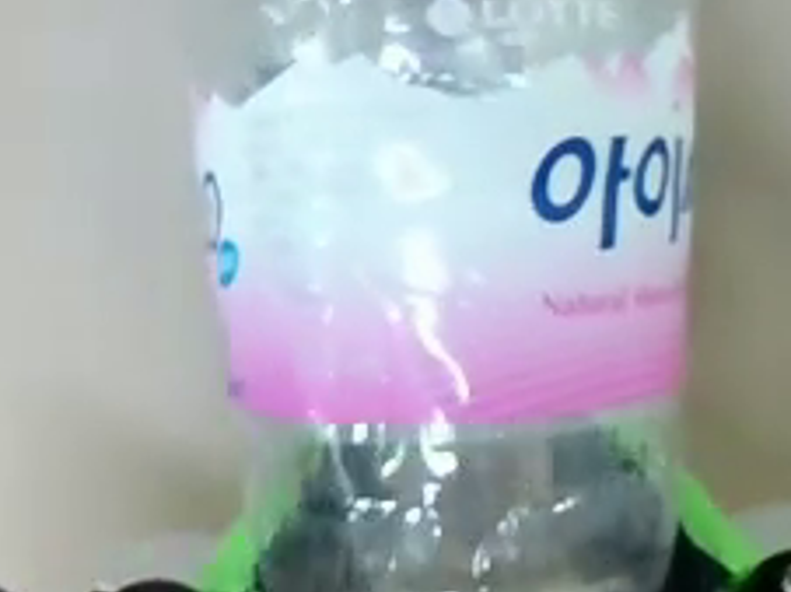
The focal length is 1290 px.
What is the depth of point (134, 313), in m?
0.166
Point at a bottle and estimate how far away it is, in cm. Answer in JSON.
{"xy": [446, 89], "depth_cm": 10.8}
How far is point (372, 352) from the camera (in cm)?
11.1
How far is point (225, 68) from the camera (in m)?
0.117
